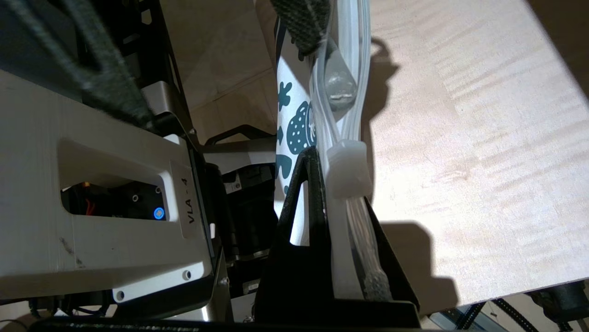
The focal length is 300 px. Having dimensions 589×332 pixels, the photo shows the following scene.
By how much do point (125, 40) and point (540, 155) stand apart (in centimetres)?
56.4

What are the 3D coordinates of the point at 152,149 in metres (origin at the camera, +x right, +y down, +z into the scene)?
(-0.169, -0.017, 0.347)

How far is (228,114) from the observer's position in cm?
121.9

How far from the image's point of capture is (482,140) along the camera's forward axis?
0.219 metres

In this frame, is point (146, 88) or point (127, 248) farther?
point (146, 88)

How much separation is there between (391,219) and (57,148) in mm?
262

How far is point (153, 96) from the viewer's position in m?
0.433

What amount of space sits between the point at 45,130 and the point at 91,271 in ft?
0.363

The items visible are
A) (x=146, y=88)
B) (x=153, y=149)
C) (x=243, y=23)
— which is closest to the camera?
(x=153, y=149)

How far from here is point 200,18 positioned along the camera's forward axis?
137.6 centimetres

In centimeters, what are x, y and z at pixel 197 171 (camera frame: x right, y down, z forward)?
(-14.5, 1.0, 43.5)

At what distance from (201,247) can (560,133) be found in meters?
0.371

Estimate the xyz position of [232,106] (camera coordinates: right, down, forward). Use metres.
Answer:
(-0.264, -0.238, 1.221)

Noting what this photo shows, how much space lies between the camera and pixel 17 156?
0.193m

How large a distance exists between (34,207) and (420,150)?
0.895 feet

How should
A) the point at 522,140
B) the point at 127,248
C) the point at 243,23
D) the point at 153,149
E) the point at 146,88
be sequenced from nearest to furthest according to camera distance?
the point at 522,140 < the point at 127,248 < the point at 153,149 < the point at 146,88 < the point at 243,23

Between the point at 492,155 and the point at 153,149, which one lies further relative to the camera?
the point at 153,149

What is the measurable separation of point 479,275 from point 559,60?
16.5 centimetres

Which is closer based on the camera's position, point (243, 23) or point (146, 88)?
point (146, 88)

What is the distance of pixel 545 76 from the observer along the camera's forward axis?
21.5 cm

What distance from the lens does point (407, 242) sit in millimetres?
218

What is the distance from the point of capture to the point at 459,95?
9.09 inches

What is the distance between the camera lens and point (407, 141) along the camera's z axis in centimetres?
23.4
